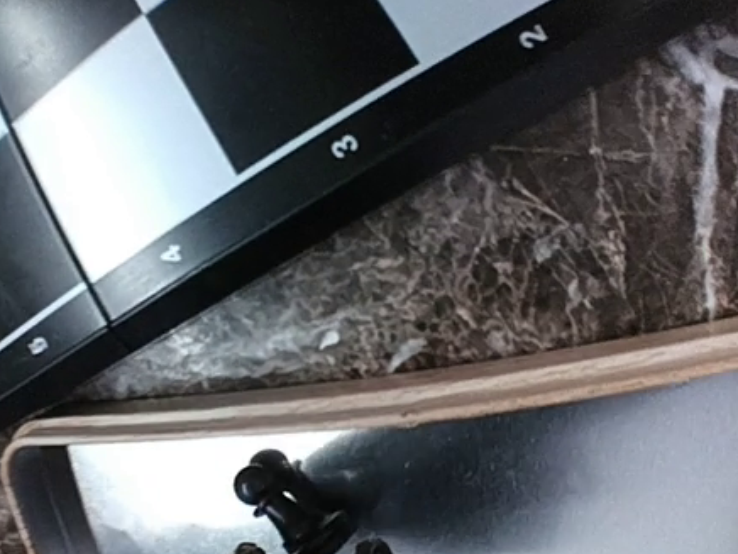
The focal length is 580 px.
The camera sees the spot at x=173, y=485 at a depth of 11.0 cm.
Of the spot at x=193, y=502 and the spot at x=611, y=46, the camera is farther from the spot at x=193, y=502.
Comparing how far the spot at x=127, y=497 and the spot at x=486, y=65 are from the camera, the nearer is the spot at x=486, y=65.
